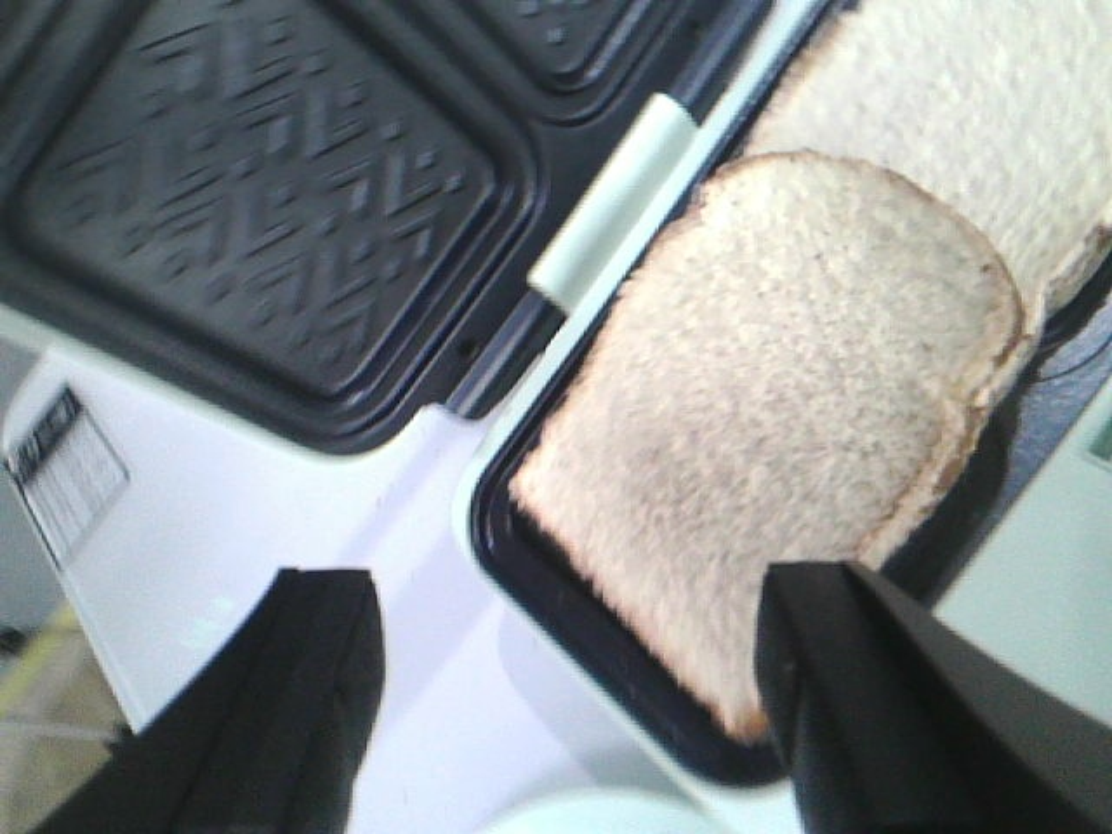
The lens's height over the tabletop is 27.0 centimetres.
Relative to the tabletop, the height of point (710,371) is 6.2 centimetres.
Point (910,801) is 18.4 centimetres above the tabletop.
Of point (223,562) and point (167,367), point (223,562) is lower.
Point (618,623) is 5.9 centimetres above the tabletop.
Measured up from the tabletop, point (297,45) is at 16.0 centimetres.
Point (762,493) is 5.9 centimetres above the tabletop.
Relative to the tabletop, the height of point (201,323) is 14.0 centimetres.
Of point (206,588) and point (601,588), point (601,588) is higher.
